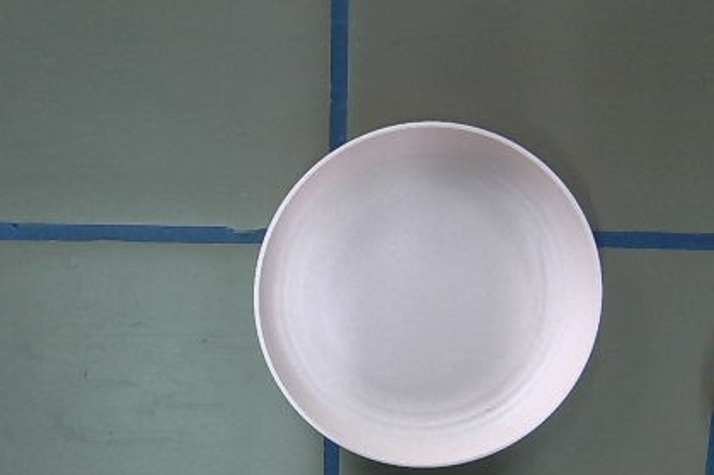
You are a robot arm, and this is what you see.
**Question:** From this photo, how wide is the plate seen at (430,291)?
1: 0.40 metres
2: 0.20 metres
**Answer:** 2

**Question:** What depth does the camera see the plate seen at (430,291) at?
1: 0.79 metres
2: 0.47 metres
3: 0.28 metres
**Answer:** 2

